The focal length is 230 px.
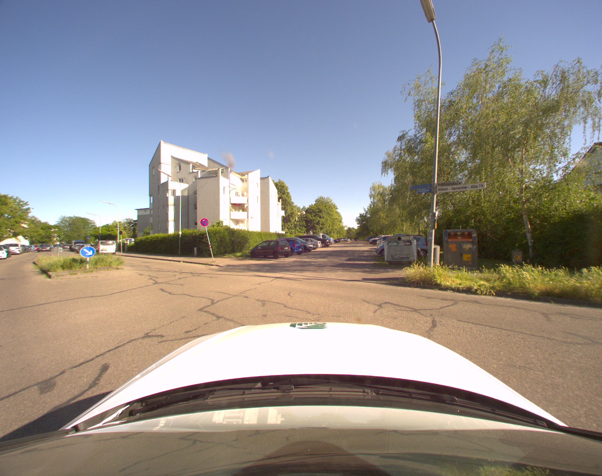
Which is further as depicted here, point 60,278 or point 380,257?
point 380,257

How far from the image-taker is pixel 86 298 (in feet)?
20.5

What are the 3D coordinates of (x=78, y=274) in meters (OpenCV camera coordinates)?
(-11.16, 1.83, 11.10)

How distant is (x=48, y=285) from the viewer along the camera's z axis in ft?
27.2

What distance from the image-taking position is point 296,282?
27.2 feet

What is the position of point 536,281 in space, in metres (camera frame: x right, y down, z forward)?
(6.20, 1.18, 6.03)

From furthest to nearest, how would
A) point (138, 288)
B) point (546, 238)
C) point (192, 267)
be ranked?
point (192, 267)
point (546, 238)
point (138, 288)

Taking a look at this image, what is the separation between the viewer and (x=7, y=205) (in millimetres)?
60646

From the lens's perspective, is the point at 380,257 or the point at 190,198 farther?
the point at 190,198

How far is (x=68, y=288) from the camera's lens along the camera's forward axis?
7674 millimetres

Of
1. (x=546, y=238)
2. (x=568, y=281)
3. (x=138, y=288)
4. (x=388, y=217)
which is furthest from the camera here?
(x=388, y=217)

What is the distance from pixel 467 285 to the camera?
22.5ft

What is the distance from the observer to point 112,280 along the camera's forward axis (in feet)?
29.3

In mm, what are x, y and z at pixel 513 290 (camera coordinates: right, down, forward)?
(5677, 1458, 6149)

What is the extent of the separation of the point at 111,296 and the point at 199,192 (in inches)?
1367

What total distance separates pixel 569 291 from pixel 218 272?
40.4 ft

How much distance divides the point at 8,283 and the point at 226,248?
14.0 m

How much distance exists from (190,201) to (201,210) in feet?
18.7

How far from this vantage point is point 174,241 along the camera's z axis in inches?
998

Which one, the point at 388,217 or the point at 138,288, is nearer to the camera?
the point at 138,288

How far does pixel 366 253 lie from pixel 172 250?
21719 millimetres

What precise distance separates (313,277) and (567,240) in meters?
10.2

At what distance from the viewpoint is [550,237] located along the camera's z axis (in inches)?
370
